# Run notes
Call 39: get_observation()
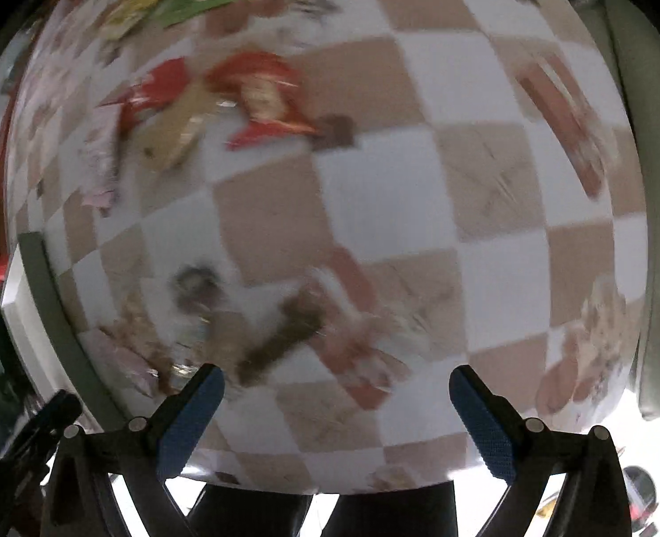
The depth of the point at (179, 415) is 6 centimetres.
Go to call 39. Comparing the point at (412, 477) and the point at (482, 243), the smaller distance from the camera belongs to the point at (482, 243).
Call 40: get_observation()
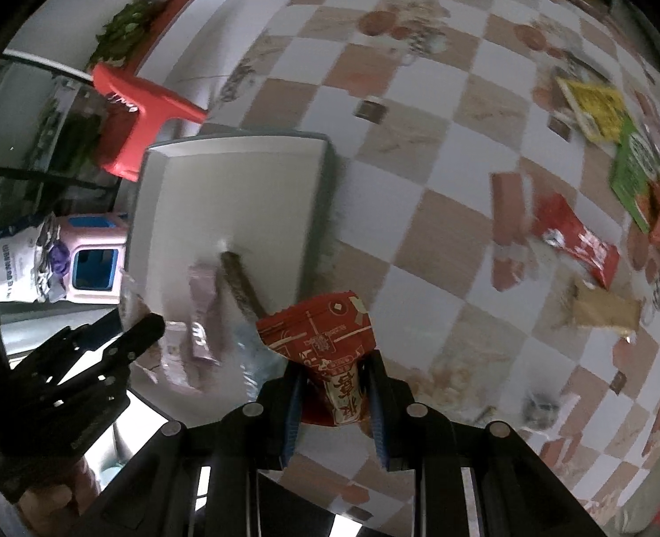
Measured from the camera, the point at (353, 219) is 21 centimetres away.
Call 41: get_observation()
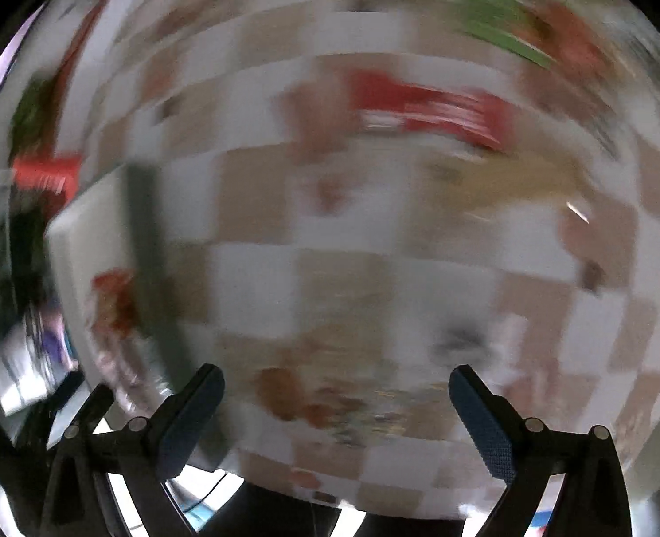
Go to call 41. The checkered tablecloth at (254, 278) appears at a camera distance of 17 centimetres.
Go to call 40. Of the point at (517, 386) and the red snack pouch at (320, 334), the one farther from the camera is the point at (517, 386).
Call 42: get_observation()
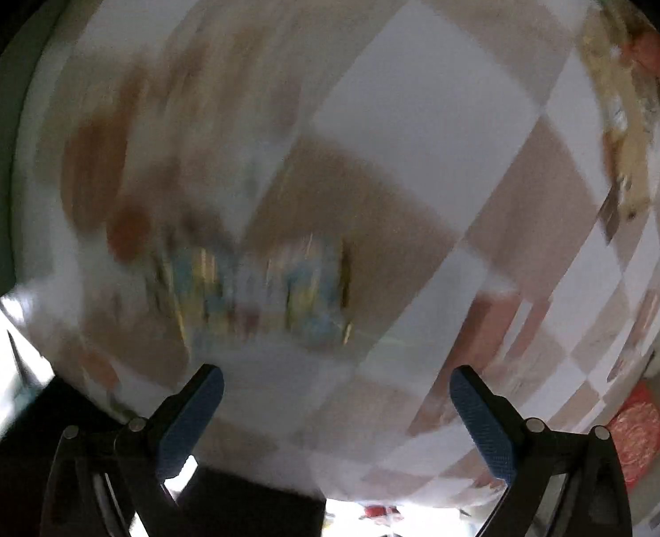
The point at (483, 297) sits 9 centimetres from the camera.
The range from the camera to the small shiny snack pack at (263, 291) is 9 centimetres.
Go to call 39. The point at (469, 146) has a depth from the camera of 12 centimetres.
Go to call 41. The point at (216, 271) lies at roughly 18 centimetres from the camera.
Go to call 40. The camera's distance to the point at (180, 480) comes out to 5 centimetres.
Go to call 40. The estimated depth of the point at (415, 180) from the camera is 19 centimetres.
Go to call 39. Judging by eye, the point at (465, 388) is 8 centimetres from the camera.
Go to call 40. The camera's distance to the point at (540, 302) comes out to 16 centimetres.
